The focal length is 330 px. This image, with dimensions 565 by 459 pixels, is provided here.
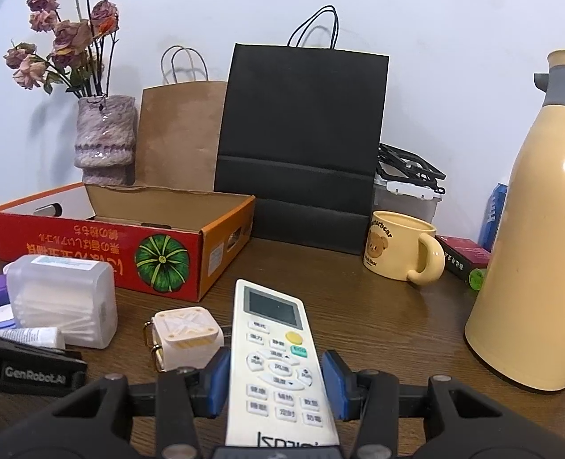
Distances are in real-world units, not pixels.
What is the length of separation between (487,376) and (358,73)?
0.444m

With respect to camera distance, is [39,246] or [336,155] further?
[336,155]

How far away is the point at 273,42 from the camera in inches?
22.86

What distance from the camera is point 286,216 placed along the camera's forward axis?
532 mm

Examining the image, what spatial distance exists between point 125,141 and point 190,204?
0.238 m

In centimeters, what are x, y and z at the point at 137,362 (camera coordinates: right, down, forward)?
(-10.6, 9.4, 21.1)

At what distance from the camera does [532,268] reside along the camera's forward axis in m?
0.218

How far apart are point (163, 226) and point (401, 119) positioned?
46.8 centimetres

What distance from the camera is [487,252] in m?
0.521

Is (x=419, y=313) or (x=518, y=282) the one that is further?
(x=419, y=313)

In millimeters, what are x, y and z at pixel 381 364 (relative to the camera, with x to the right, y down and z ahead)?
(82, 108, 245)

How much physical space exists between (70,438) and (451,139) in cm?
66.8

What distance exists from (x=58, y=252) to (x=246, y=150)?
0.326m

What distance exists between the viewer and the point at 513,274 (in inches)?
9.34

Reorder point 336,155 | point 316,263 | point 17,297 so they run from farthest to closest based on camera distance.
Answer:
point 336,155, point 316,263, point 17,297

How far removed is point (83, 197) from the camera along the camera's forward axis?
52.4 centimetres

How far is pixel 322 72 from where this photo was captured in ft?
1.579

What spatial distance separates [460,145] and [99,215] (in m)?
0.690

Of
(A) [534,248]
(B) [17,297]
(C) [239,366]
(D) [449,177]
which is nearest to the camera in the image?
(C) [239,366]

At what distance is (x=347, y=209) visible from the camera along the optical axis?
1.678 ft

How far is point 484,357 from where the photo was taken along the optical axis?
9.87 inches

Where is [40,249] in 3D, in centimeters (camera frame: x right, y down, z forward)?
(-28.5, 1.3, 31.6)
